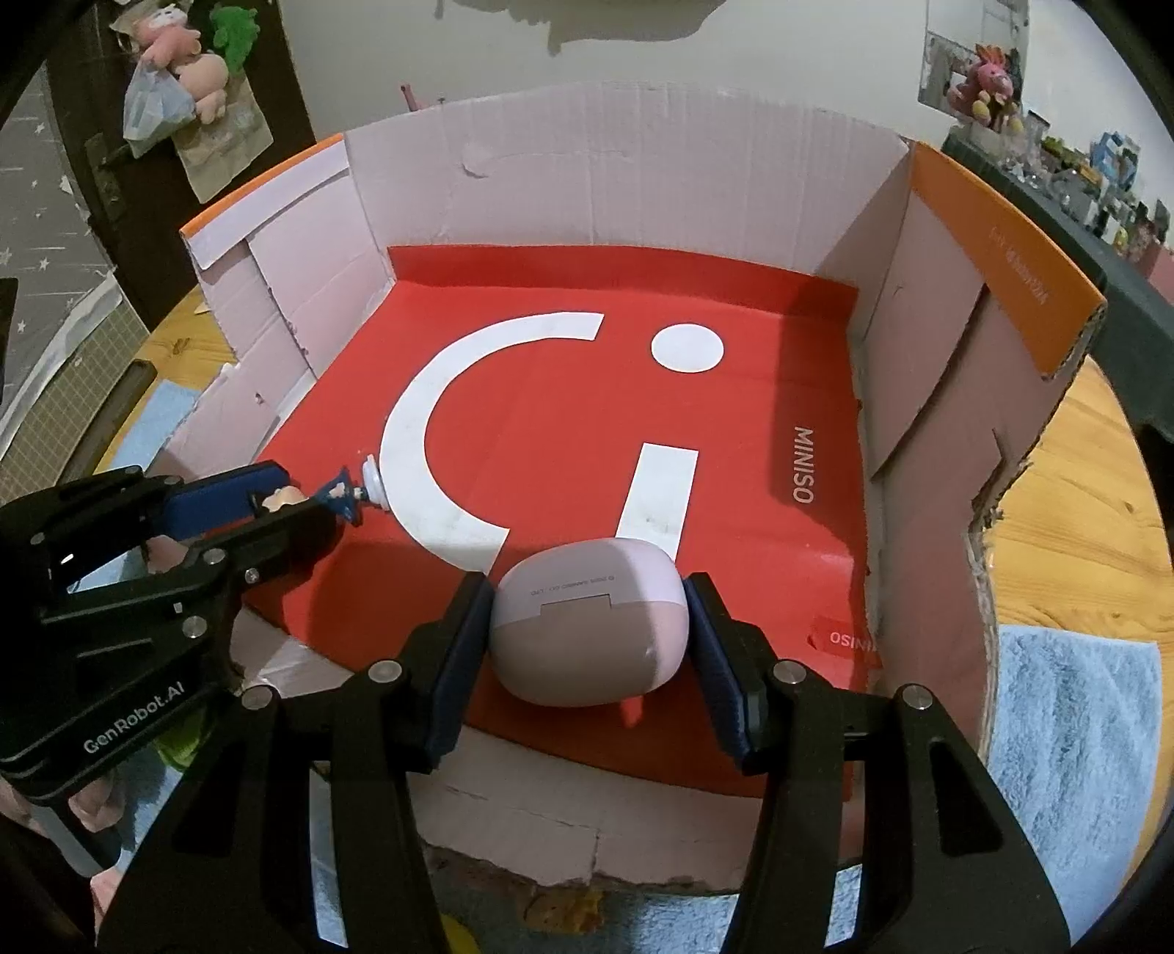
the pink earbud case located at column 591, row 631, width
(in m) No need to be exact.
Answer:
0.05 metres.
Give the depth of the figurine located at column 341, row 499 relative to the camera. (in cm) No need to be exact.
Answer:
14 centimetres.
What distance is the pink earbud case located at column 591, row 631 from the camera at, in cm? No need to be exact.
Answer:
10 centimetres.
